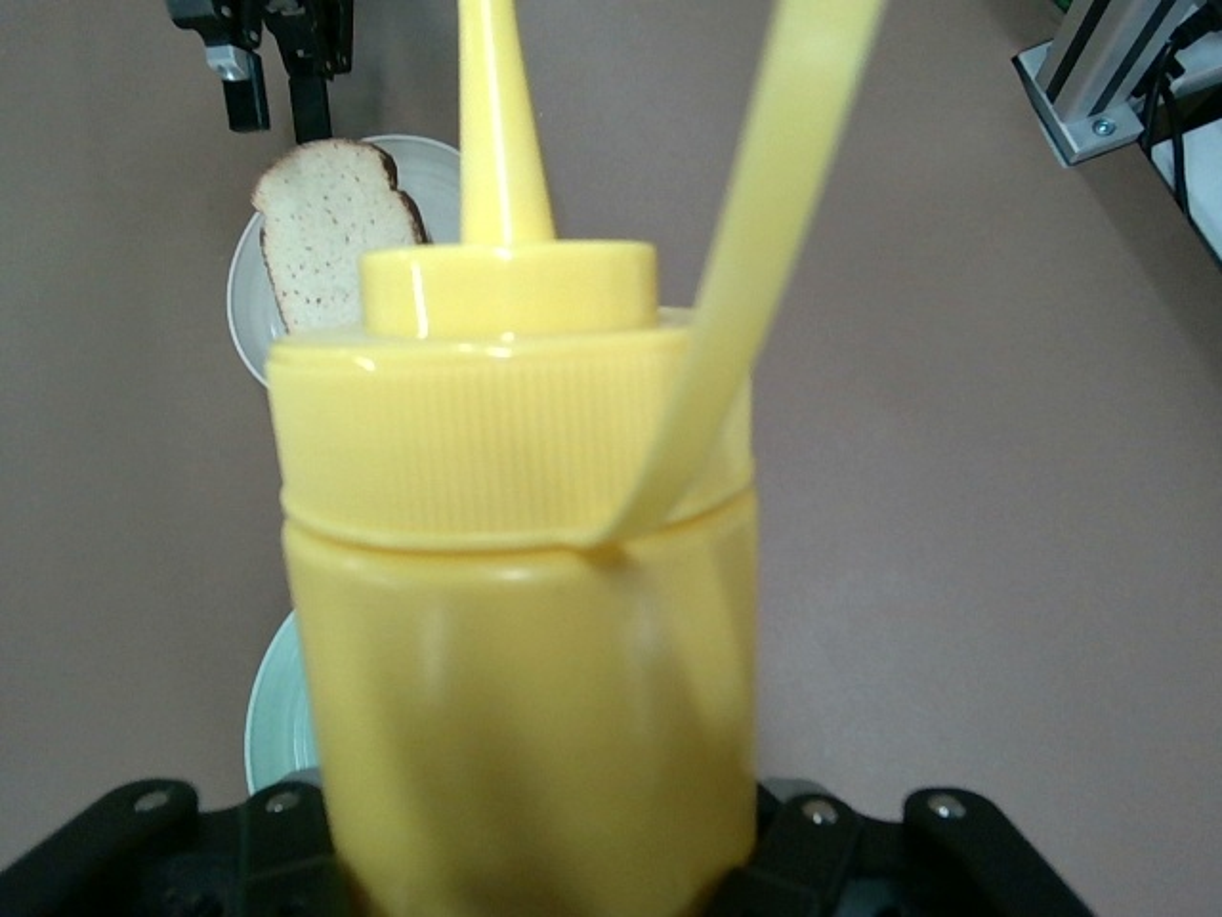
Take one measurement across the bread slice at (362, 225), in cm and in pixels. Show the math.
Real size ≈ 9.4 cm
Endpoints: (264, 252), (417, 210)
Size in pixels = √((417 − 264)² + (252 − 210)²) = 159 px
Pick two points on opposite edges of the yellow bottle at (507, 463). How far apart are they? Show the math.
Real size ≈ 5.1 cm
Endpoints: (284, 482), (749, 443)
Size in pixels = √((749 − 284)² + (482 − 443)²) = 467 px
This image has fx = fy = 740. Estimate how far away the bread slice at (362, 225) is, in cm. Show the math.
Distance from the camera = focal length × real size ÷ size in pixels = 740 × 9.4 ÷ 159 = 43.7 cm
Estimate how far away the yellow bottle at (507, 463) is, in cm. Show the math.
Distance from the camera = focal length × real size ÷ size in pixels = 740 × 5.1 ÷ 467 = 8.1 cm
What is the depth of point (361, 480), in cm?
7.4
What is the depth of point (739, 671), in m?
0.092
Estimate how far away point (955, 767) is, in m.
0.370
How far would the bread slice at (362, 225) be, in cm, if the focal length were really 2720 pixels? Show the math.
Distance from the camera = focal length × real size ÷ size in pixels = 2720 × 9.4 ÷ 159 = 160.8 cm
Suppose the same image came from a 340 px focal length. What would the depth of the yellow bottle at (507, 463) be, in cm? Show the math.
Distance from the camera = focal length × real size ÷ size in pixels = 340 × 5.1 ÷ 467 = 3.7 cm
